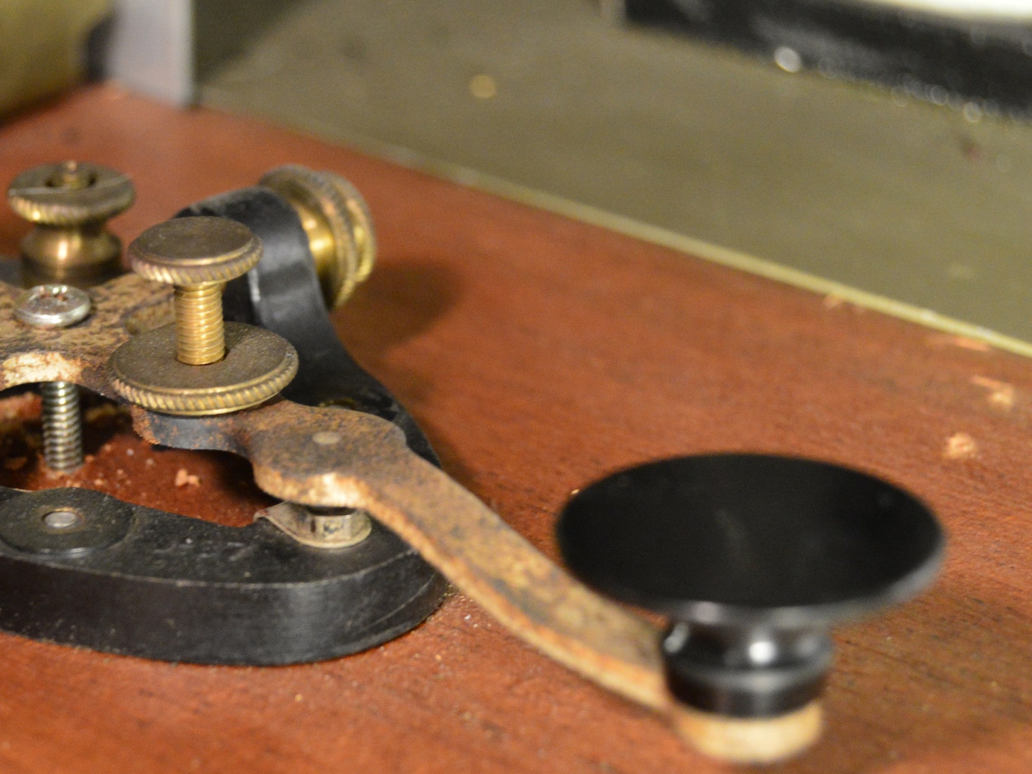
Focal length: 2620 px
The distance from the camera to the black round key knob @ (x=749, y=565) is two hundred fifteen millimetres.
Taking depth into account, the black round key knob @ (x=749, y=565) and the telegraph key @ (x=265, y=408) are fifty-nine millimetres apart.
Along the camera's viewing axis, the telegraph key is two hundred fifty-six millimetres out.
